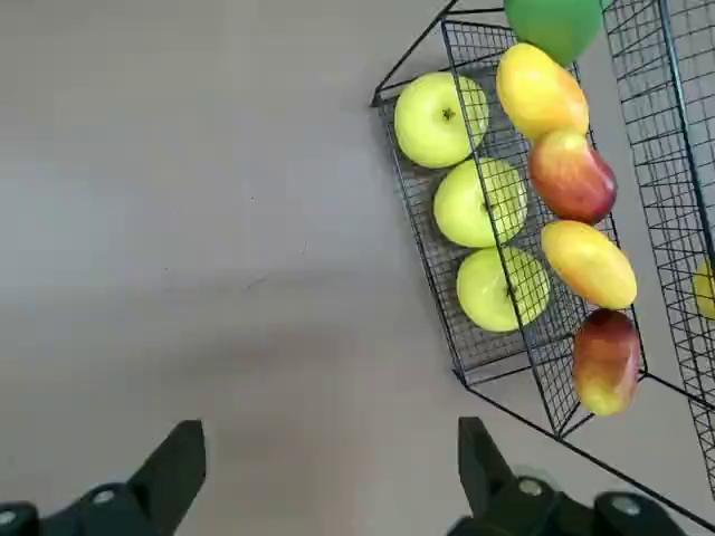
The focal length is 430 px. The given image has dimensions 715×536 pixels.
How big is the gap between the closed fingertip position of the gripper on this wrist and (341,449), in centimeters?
51.7

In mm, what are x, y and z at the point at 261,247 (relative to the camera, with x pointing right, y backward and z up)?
(-134, -597, 31)

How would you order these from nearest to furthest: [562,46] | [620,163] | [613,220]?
[562,46], [613,220], [620,163]

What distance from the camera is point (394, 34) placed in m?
0.575

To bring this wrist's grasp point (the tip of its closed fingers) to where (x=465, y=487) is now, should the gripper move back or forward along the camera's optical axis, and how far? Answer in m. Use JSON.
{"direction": "back", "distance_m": 0.027}

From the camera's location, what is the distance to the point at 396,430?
0.628 metres

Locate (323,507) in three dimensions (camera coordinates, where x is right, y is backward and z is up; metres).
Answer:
(-0.053, -0.636, -0.352)

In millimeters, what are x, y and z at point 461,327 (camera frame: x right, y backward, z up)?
(145, -611, -82)

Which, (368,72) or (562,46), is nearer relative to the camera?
(562,46)

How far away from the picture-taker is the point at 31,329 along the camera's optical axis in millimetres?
598

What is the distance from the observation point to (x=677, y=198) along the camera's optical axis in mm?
601

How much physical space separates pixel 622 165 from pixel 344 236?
399 mm

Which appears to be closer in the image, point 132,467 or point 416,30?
point 416,30

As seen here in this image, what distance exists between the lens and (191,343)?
1.992 feet

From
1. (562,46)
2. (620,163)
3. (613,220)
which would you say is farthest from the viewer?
(620,163)

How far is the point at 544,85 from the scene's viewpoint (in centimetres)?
37.3

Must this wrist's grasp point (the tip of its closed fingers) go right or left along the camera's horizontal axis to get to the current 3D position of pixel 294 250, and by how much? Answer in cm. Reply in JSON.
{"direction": "left", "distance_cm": 8.1}

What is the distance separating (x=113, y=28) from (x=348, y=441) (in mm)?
648

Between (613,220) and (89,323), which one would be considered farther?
(89,323)

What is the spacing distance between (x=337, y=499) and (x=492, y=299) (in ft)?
1.240

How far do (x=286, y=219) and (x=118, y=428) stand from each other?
1.266 feet

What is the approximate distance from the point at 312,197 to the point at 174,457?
0.499 meters

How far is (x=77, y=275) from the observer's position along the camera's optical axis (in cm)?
59.3

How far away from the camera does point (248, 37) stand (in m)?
0.569

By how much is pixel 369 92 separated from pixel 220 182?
0.235m

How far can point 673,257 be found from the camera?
2.001 ft

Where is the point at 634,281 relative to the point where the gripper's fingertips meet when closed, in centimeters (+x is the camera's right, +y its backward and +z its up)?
(26.9, -25.2, 4.3)
